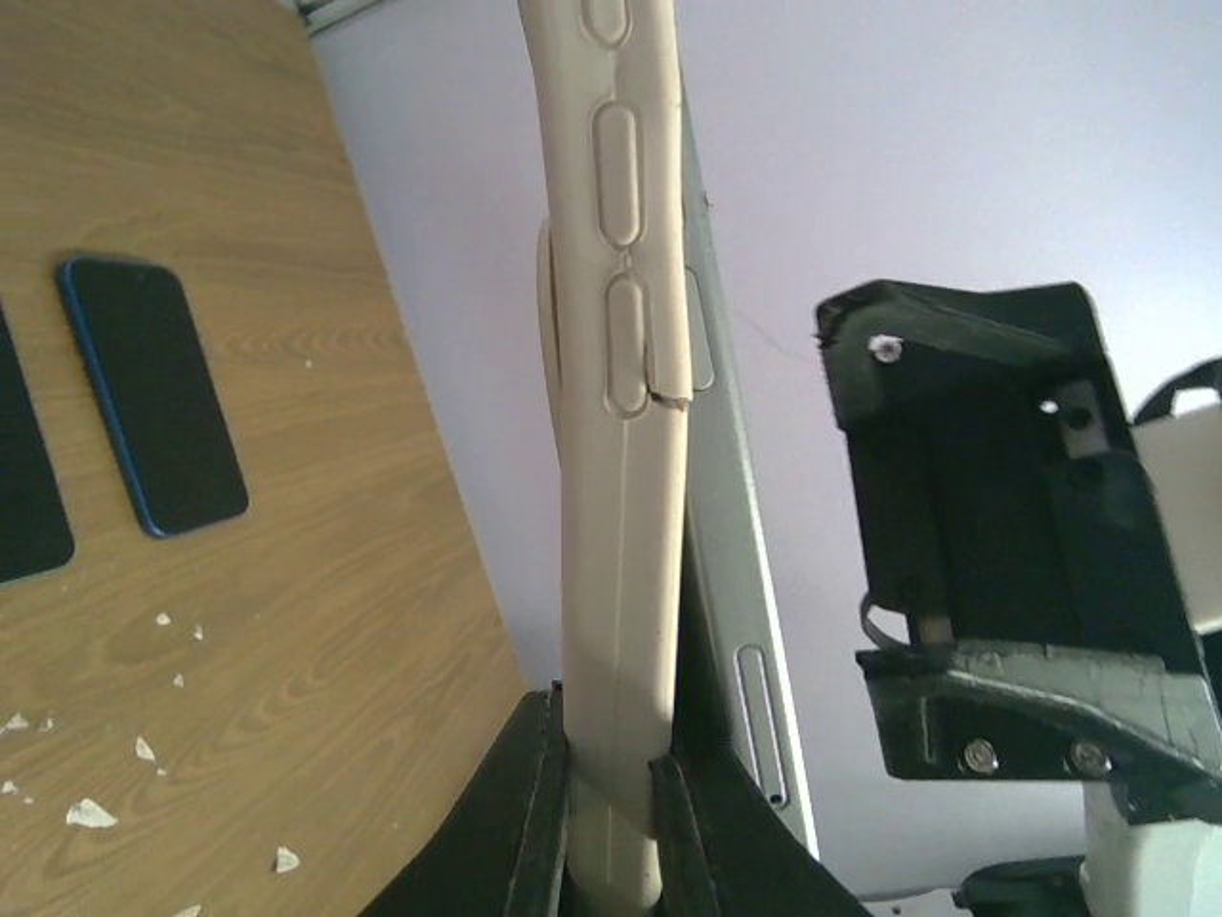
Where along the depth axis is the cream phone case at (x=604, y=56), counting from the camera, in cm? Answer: 6.0 centimetres
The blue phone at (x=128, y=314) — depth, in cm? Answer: 38.8 centimetres
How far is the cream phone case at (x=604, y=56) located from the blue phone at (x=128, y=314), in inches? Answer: 16.3 inches
